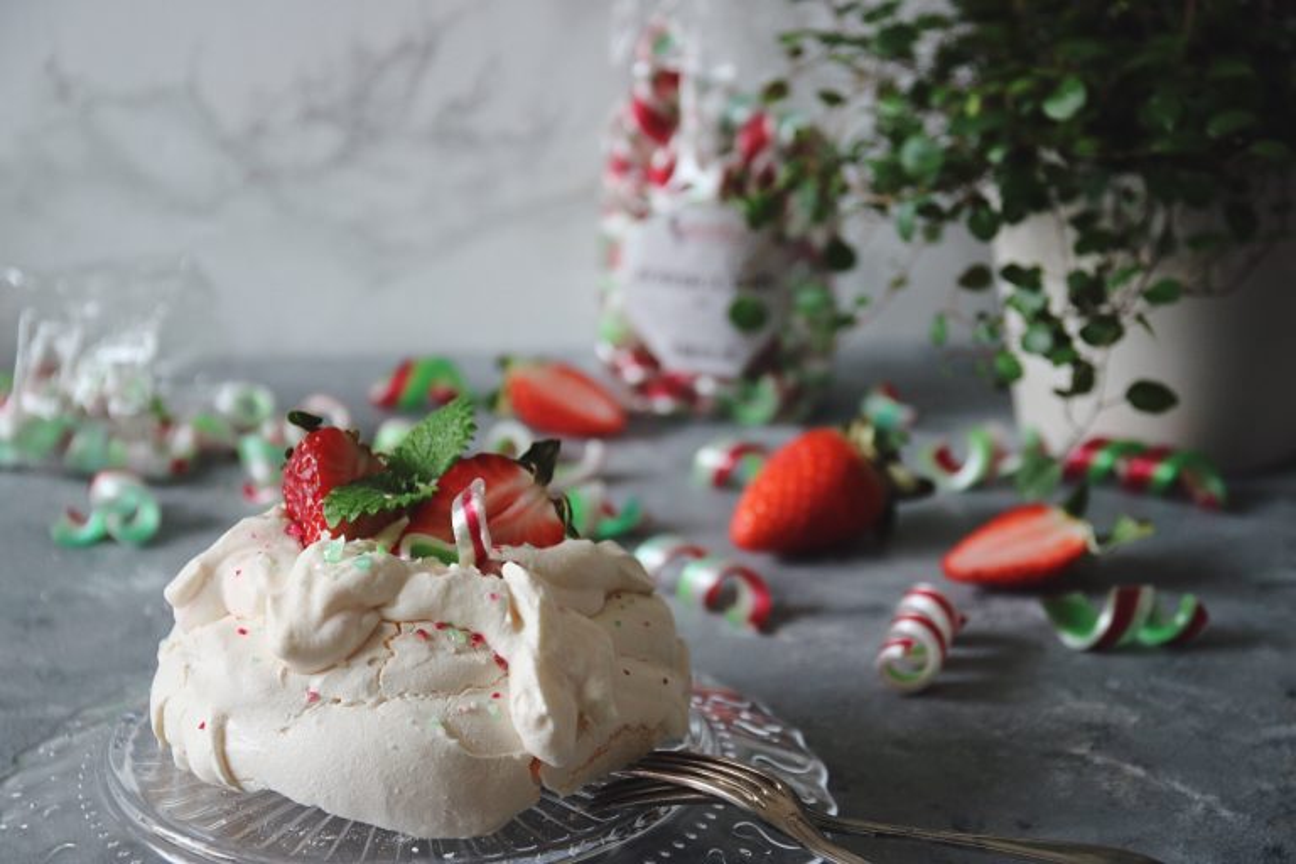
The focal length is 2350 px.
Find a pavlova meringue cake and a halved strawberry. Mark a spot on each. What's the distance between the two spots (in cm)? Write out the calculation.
Pavlova meringue cake: at (414, 664), depth ~ 47.5 cm
Halved strawberry: at (503, 498), depth ~ 50.2 cm
Offset in the image plane ~ 3.6 cm
Depth offset = 50.2 - 47.5 = 2.7 cm
Total distance = sqrt(offset in the image plane**2 + depth offset**2) = sqrt(3.6**2 + 2.7**2) = 4.5 cm
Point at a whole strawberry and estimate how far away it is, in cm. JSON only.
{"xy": [810, 496], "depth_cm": 64.9}
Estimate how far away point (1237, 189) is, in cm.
65.2
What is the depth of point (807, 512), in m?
0.65
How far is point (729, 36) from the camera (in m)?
0.83
